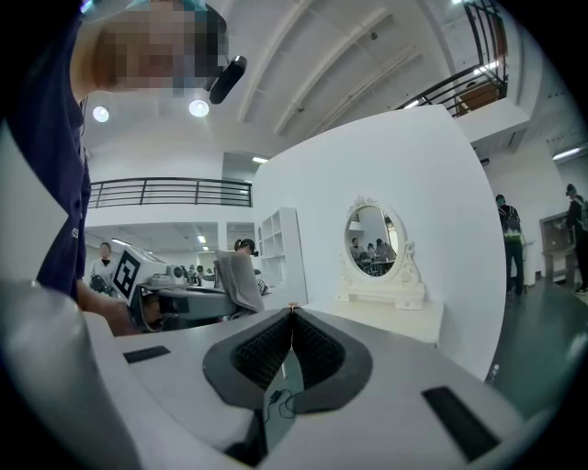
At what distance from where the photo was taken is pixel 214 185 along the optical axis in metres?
3.407

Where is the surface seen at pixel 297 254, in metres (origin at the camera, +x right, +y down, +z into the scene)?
(0.042, 0.237, 1.797)

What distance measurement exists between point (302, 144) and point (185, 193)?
3.116m

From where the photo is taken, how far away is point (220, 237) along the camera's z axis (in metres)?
3.148

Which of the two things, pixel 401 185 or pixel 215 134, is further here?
pixel 215 134

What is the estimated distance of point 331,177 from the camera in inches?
53.02

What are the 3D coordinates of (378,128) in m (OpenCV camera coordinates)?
(0.701, -0.891, 0.867)

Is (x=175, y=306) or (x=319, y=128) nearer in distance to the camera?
(x=175, y=306)

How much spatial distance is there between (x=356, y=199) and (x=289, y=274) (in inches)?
45.31

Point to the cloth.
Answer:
(239, 281)

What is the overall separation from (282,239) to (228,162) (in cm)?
392.1

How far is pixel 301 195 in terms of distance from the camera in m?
1.798

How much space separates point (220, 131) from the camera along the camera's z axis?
12.111 ft

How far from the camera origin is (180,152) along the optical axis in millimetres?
3128

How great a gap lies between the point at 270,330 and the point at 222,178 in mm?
4613

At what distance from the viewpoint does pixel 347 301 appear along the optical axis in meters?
1.040

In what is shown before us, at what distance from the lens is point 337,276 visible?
4.281 feet

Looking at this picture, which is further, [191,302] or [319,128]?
[319,128]
